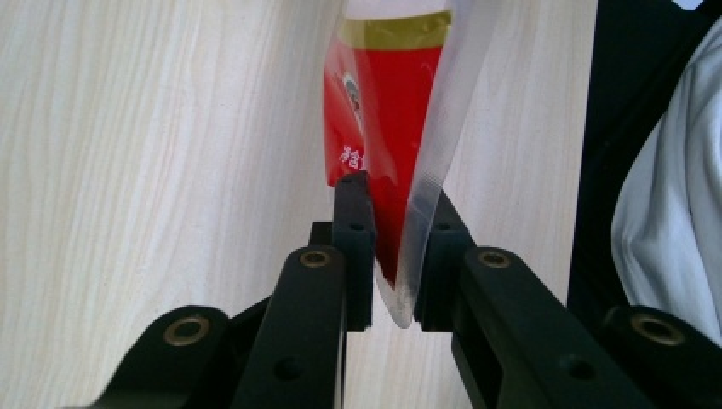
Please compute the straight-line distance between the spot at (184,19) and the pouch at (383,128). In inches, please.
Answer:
9.4 inches
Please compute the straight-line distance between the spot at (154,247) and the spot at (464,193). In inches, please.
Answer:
7.9 inches
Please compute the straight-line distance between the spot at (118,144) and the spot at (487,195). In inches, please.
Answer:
9.6 inches
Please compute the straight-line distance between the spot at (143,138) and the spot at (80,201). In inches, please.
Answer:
2.2 inches
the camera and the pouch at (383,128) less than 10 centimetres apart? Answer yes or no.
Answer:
yes
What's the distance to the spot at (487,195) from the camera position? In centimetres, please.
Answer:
24.1 centimetres
